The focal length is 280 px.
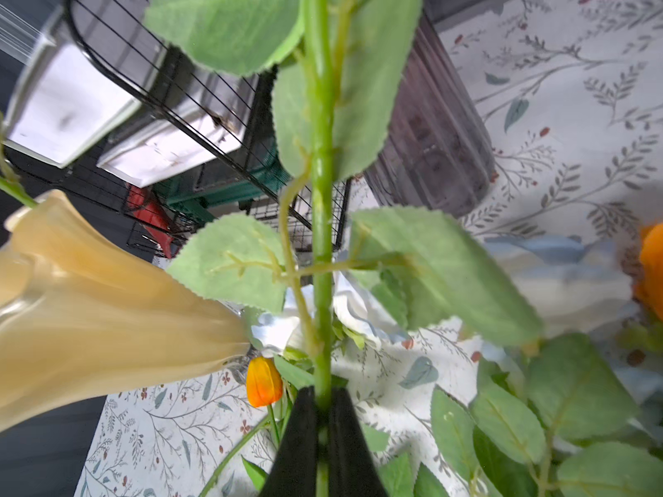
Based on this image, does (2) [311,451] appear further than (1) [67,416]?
No

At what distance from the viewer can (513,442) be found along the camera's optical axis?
15.0cm

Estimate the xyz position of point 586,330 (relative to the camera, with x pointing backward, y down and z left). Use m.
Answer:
(-0.127, 0.034, -0.114)

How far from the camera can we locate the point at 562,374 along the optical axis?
0.133 meters

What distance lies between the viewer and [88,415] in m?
0.519

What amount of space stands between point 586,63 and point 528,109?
50 millimetres

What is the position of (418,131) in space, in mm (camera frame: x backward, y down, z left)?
(-161, -63, -50)

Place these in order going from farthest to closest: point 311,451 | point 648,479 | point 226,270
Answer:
point 648,479 → point 226,270 → point 311,451

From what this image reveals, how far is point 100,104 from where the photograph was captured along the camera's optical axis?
0.159 meters

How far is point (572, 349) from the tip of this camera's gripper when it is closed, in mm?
115

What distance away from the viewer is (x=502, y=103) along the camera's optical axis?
0.855ft

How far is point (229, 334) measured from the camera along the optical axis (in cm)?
27.0

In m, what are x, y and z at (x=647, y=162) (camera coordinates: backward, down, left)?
(-0.192, -0.055, -0.215)

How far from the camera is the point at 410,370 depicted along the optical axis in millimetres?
234

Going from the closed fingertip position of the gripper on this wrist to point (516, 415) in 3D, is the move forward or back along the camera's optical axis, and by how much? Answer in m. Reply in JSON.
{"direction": "forward", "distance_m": 0.051}

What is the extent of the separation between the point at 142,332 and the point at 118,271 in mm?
44

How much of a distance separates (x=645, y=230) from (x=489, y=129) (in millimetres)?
133

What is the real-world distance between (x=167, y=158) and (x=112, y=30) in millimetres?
105

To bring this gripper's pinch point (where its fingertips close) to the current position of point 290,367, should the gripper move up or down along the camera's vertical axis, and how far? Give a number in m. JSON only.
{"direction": "down", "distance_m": 0.029}

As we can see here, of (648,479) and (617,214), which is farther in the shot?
(617,214)

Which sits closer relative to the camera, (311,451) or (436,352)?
(311,451)

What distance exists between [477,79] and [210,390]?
0.454m

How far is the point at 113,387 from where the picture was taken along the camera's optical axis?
19.3cm

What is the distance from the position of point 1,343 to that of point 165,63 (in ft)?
0.511

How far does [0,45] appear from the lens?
440 millimetres

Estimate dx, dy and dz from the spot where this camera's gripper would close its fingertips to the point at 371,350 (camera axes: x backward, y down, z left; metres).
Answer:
(-0.161, 0.038, -0.038)

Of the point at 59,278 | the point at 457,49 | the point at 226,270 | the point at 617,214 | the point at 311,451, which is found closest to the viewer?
the point at 311,451
